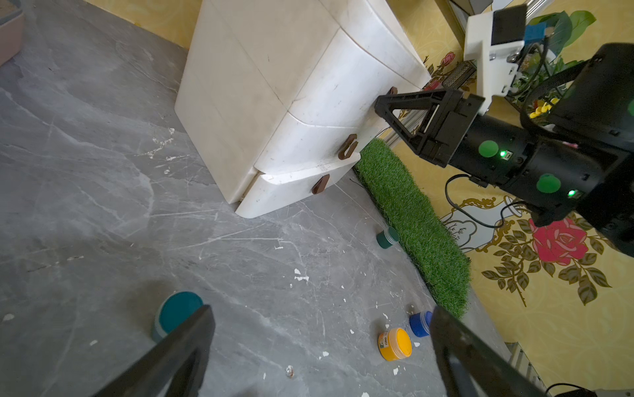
quick check: the blue can at [421, 319] left or right of the tool tip
Right
How big a vertical shift, in the end effector's frame, aims the gripper at the blue can at [421, 319]?
Down: 0.261 m
